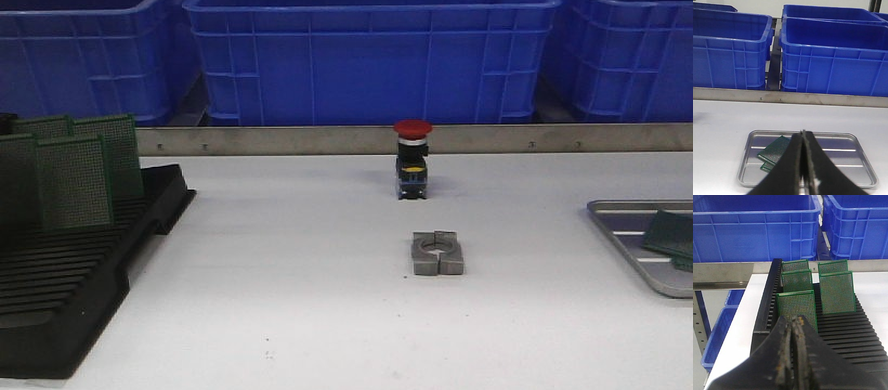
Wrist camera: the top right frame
camera depth of pixel (827, 72): 566 mm
pixel (827, 127) vs pixel (852, 28) nearer camera: pixel (827, 127)
the silver-grey tray at (845, 146) distance to camera: 431 mm
pixel (759, 163) depth estimate: 372 mm
pixel (728, 97) to the silver-grey tray at (845, 146) dist: 356 mm
pixel (795, 27) → pixel (832, 9) length: 397 mm
